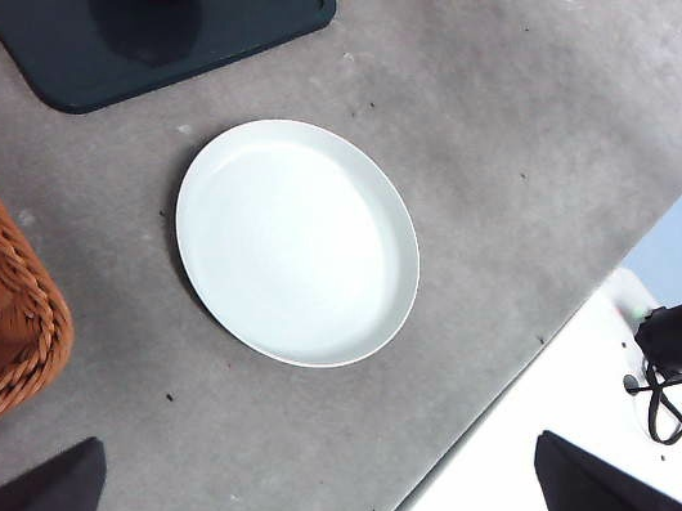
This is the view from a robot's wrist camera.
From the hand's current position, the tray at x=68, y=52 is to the left.
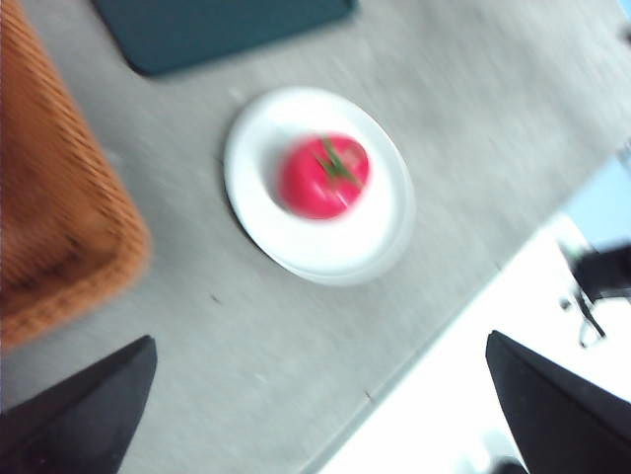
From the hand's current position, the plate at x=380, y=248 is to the right.
